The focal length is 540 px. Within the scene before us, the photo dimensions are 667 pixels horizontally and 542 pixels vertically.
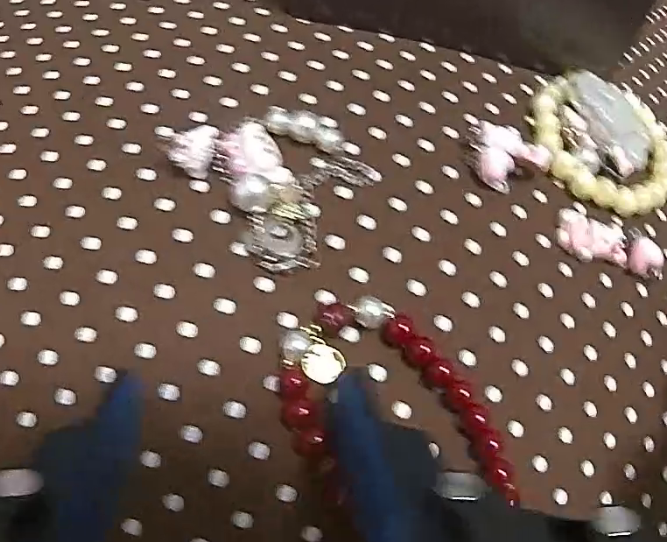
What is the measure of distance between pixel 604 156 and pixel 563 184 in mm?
26

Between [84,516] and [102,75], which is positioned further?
[102,75]

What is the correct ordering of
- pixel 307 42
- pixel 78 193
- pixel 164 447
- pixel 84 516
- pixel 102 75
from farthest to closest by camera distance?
1. pixel 307 42
2. pixel 102 75
3. pixel 78 193
4. pixel 164 447
5. pixel 84 516

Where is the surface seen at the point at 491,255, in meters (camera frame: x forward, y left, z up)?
(0.162, -0.049, 0.004)

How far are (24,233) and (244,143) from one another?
7.2 centimetres

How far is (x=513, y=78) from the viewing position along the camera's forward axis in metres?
0.202

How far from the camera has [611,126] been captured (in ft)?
0.612

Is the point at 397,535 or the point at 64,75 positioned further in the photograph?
the point at 64,75

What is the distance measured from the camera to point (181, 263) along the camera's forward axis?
14.3cm

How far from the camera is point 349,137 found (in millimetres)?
173

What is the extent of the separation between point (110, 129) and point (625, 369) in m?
0.182

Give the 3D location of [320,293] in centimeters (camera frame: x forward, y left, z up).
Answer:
(14.6, 0.3, -0.6)

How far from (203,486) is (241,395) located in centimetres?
2.5

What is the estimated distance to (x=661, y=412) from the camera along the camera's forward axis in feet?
0.487

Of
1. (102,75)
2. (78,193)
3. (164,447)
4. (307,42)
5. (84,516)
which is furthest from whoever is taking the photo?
(307,42)

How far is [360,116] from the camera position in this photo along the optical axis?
6.99 inches

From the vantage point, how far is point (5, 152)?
151 mm

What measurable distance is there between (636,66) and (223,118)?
0.207 metres

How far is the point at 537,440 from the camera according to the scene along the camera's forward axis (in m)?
0.138

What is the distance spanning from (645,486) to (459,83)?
155mm

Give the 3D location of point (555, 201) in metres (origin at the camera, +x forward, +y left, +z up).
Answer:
(0.177, -0.078, 0.023)

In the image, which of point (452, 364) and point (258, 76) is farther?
point (258, 76)

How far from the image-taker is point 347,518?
0.122m
